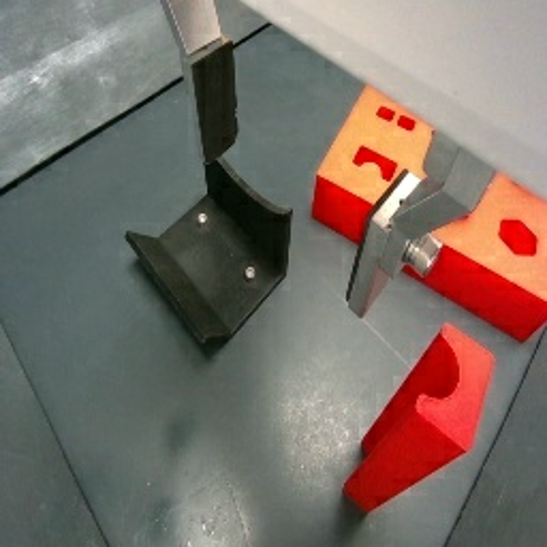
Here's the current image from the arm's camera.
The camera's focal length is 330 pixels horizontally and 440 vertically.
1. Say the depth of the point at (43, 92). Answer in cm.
About 40.1 cm.
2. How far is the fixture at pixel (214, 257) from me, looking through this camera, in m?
0.345 m, roughly.
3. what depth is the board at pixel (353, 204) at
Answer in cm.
Looks like 33.4 cm.
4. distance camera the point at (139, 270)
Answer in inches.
Looks like 13.6 in.
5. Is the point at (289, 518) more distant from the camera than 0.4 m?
nope
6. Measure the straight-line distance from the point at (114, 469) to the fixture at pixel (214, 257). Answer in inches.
It's about 6.6 in.
